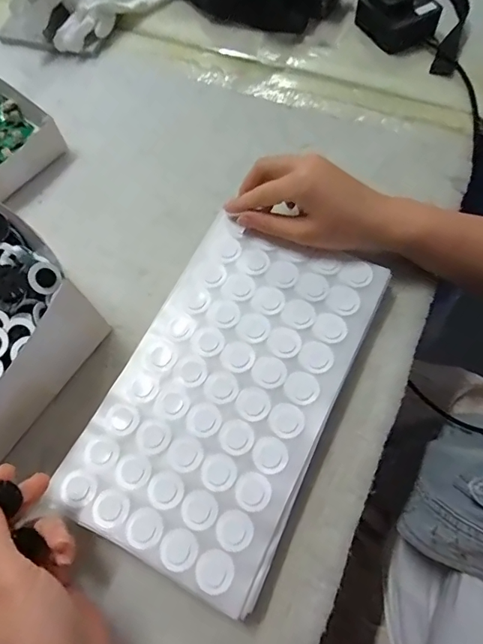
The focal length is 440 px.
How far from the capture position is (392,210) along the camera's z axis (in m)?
0.373

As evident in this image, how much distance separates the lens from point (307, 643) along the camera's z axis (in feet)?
1.010

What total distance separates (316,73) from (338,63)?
33 mm

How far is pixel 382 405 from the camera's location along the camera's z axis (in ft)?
1.231

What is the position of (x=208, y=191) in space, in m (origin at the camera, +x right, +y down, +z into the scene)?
(-0.036, -0.140, 0.476)

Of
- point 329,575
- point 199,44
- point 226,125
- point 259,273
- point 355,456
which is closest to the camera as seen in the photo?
point 329,575

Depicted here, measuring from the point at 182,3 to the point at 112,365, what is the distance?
49.9 cm

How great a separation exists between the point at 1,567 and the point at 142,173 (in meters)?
0.385

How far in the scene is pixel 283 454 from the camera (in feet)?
1.096

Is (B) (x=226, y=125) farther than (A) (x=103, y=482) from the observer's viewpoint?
Yes

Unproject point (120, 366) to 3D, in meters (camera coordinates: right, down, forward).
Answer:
(-0.110, 0.041, 0.401)

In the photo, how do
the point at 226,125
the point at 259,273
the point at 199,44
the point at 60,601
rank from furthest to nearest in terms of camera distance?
the point at 199,44 > the point at 226,125 > the point at 259,273 > the point at 60,601

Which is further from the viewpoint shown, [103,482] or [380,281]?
[380,281]

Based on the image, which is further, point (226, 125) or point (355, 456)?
point (226, 125)

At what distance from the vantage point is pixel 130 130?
51.7 cm

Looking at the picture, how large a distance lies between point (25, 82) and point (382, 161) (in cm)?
43.7

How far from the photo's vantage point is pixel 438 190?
1.547 ft

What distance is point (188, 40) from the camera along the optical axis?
570mm

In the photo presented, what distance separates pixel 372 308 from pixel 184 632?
11.16 inches

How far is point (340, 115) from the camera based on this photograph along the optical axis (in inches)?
19.63

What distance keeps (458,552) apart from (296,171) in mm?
310

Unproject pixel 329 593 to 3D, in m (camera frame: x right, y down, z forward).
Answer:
(0.064, 0.196, 0.319)

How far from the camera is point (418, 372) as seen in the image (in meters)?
0.625
